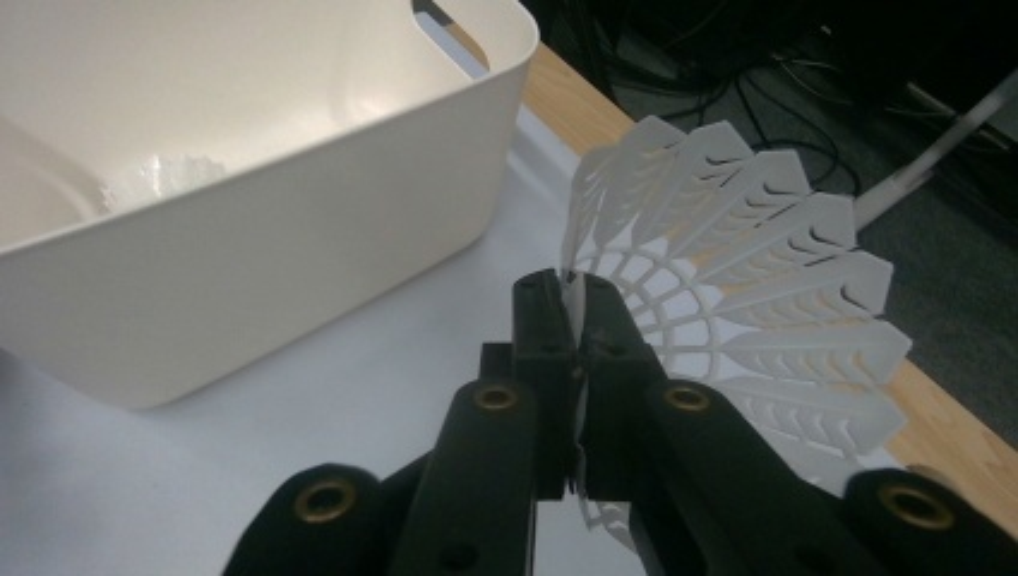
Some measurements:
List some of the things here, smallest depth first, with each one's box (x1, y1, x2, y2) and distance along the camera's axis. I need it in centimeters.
1. white plastic bin: [0, 0, 538, 408]; 20.5 cm
2. black cable: [605, 50, 718, 94]; 149.6 cm

